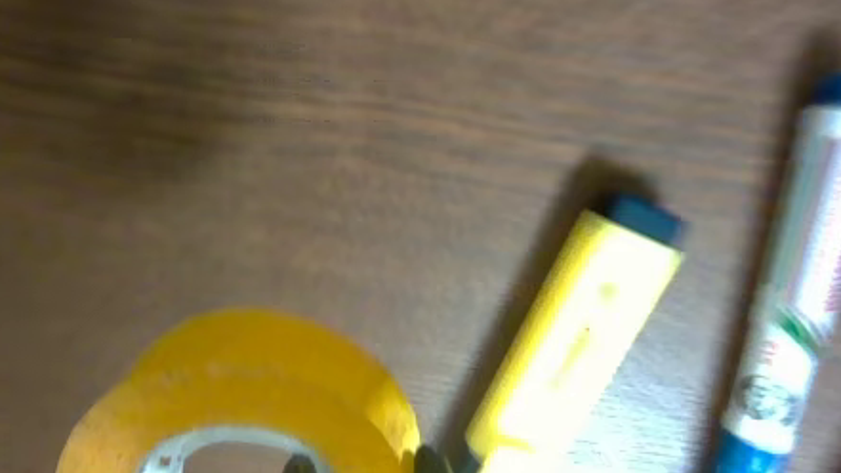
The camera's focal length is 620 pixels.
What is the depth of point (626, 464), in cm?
19.2
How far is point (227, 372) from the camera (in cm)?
8.6
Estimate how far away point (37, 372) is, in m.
0.184
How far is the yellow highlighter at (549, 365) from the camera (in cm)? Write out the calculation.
Actual size ≈ 2.7 cm
Opposite edges: (513, 343), (600, 395)
Apparent size = √((600 - 513)² + (395 - 343)²) = 101 px
Depth = focal length × actual size / apparent size = 620 × 2.7 / 101 = 16.6 cm
